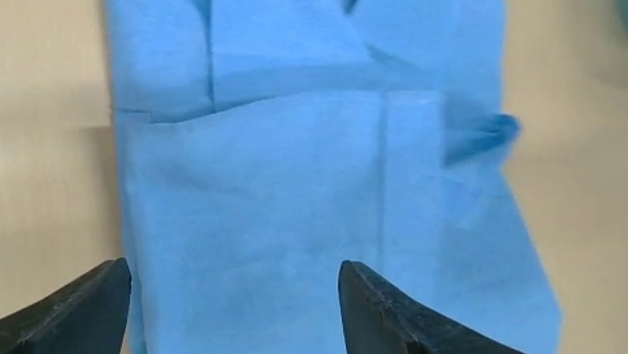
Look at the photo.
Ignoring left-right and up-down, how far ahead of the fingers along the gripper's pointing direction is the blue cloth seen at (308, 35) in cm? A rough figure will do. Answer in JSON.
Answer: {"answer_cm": 18}
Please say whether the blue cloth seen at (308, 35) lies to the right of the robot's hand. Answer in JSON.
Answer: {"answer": true}
